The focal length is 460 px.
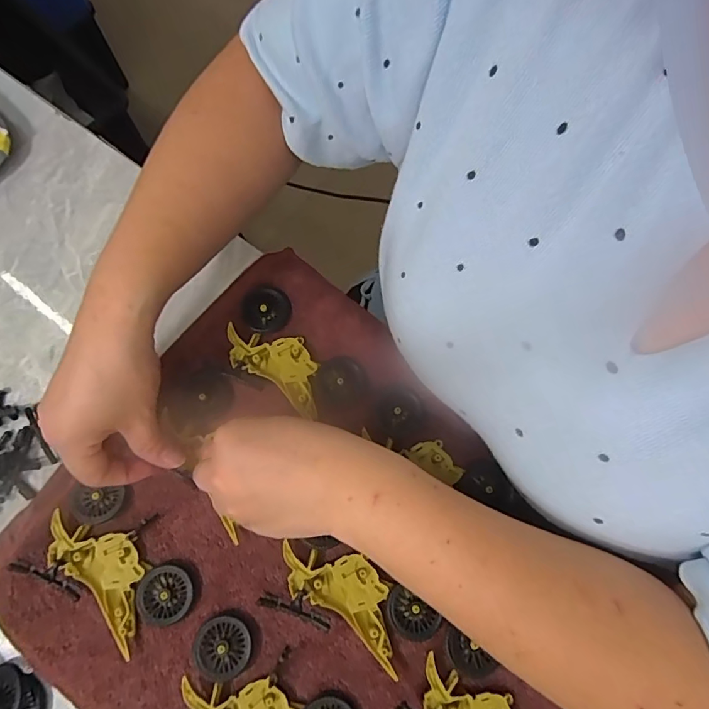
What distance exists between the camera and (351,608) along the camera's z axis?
0.31 m

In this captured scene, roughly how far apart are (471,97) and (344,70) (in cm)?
9.5

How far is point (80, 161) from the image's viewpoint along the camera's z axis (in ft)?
1.40

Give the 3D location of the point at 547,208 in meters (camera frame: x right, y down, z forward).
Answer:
(0.085, -0.064, 0.204)

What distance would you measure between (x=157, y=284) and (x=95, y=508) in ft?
0.56

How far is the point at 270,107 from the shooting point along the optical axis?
0.31 meters

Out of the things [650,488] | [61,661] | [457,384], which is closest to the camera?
[650,488]

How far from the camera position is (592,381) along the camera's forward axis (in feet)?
0.70

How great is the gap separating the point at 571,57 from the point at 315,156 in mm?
194

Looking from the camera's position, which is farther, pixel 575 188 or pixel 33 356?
pixel 33 356

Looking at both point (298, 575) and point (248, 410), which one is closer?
point (298, 575)

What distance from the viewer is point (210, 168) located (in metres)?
0.29

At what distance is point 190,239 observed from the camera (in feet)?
0.96

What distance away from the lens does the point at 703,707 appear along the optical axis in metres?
0.20

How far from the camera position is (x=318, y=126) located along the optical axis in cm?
31.5

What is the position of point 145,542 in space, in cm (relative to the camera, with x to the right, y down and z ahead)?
(-14.7, 13.2, 32.8)

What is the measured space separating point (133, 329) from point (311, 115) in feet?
0.58

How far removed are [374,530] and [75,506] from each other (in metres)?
0.23

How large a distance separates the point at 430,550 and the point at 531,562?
0.05 meters

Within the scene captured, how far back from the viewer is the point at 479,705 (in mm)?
292

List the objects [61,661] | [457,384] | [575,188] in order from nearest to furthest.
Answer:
1. [575,188]
2. [457,384]
3. [61,661]

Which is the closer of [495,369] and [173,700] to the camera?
[495,369]

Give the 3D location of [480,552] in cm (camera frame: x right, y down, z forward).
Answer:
(6.3, 9.9, 23.0)
